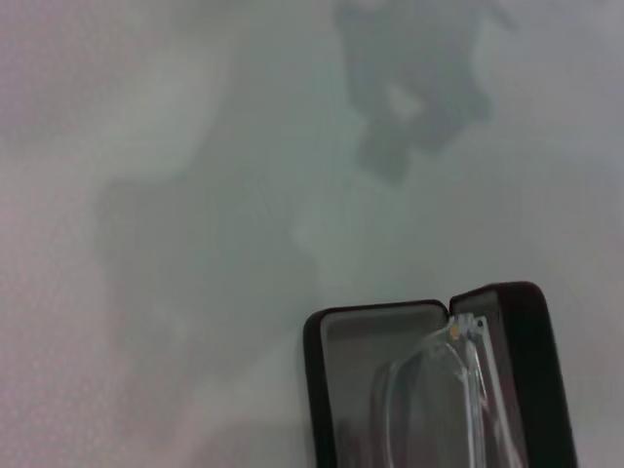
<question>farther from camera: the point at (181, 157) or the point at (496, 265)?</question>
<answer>The point at (496, 265).</answer>
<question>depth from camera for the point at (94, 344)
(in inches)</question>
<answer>8.0 inches.</answer>
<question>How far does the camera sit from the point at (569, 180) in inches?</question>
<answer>13.4 inches.</answer>
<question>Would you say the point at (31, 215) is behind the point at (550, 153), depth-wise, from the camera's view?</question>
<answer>No.</answer>
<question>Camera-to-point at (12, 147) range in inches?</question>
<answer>8.1 inches.</answer>
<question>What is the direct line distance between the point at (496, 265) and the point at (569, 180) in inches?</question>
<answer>3.3 inches.</answer>
